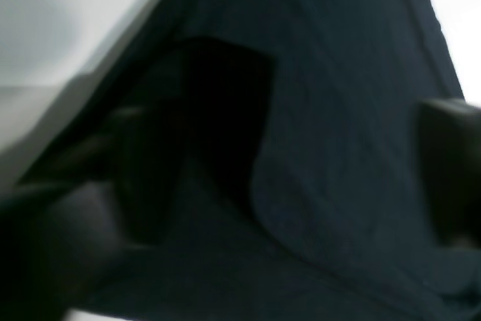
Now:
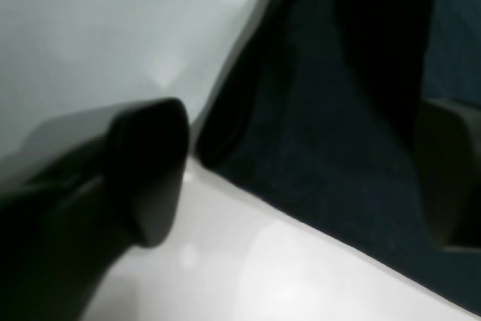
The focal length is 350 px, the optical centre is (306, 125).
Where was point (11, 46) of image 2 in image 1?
out of view
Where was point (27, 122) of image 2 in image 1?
out of view
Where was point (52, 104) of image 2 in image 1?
out of view
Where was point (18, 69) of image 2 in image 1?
out of view
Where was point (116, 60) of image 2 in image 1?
out of view
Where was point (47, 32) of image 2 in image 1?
out of view
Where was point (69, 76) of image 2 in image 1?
out of view
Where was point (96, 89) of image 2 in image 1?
out of view
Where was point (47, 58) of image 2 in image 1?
out of view
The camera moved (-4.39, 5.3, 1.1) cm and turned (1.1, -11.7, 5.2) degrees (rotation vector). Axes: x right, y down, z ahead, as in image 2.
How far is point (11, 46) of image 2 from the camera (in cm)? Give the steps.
In image 1: out of view, so can't triangulate
Estimated depth ≈ 9.5 cm
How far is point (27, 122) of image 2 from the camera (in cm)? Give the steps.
In image 1: out of view, so can't triangulate
Estimated depth ≈ 9.7 cm
